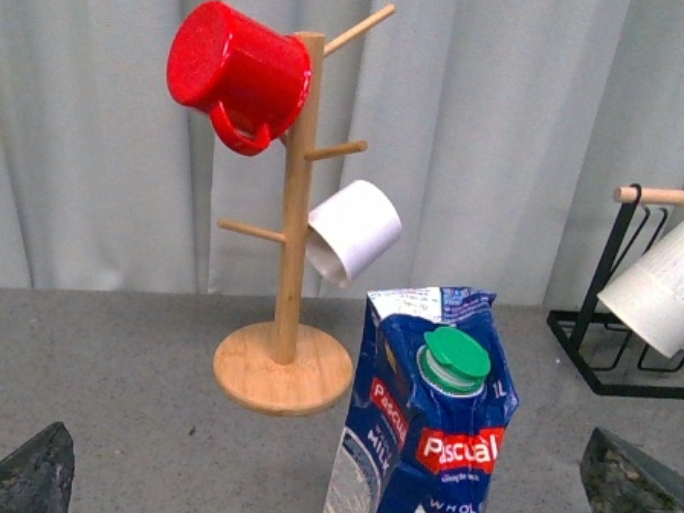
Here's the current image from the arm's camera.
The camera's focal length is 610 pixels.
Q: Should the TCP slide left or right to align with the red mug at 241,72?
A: left
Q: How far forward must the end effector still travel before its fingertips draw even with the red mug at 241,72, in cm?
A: 32.4
